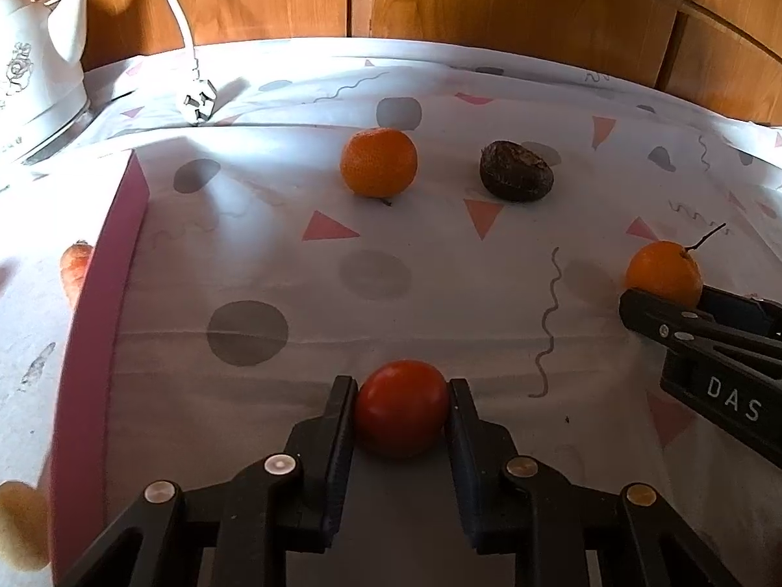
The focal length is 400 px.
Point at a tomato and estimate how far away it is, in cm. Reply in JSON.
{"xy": [401, 415], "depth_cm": 10.1}
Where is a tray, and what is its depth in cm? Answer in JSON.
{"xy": [99, 326], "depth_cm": 11.5}
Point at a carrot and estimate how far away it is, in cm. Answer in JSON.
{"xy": [76, 262], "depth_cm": 12.7}
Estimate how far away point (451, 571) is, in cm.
8.8
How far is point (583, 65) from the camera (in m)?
0.38
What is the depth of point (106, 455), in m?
0.10
